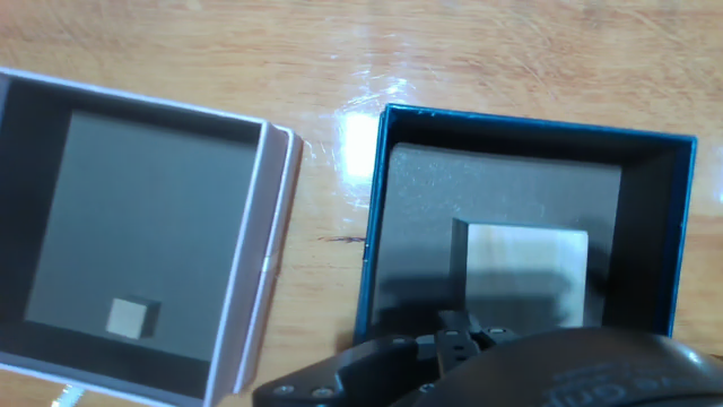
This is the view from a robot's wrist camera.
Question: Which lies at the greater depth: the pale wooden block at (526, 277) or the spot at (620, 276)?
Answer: The spot at (620, 276)

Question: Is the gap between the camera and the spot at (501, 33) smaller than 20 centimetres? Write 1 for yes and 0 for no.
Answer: 0

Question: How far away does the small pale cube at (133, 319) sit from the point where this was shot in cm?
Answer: About 29.5 centimetres

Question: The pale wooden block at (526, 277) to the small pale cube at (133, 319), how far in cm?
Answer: About 21.9 centimetres

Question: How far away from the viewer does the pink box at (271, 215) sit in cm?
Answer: About 29.0 centimetres

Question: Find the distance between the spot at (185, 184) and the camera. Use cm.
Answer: About 31.9 centimetres

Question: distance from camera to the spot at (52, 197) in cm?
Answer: About 32.0 centimetres

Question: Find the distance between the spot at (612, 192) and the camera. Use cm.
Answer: About 30.8 centimetres

